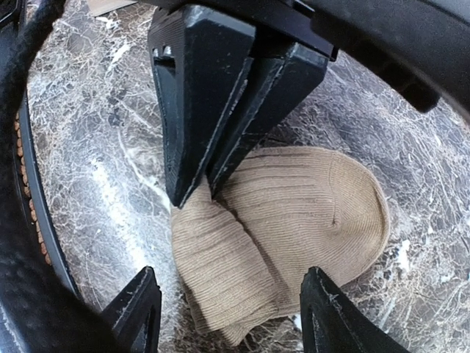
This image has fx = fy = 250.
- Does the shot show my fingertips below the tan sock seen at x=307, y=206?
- Yes.
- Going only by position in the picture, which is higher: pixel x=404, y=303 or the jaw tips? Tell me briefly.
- In the picture, the jaw tips appear higher than pixel x=404, y=303.
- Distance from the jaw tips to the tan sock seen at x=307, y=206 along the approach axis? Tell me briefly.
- 4.0 cm.
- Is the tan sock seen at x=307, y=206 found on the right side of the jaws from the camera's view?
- Yes.
